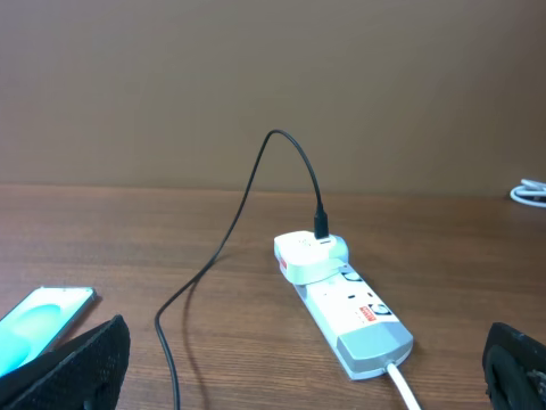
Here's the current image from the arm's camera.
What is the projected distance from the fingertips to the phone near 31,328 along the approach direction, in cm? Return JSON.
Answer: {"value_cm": 18.6}
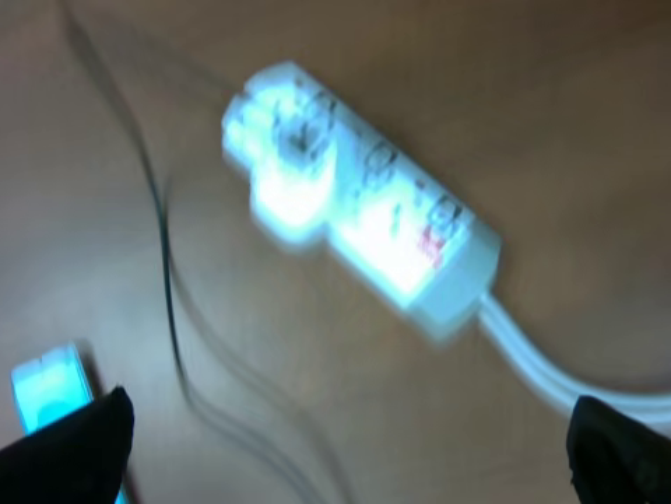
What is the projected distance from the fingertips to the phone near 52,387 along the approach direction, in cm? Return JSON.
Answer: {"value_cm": 20.1}
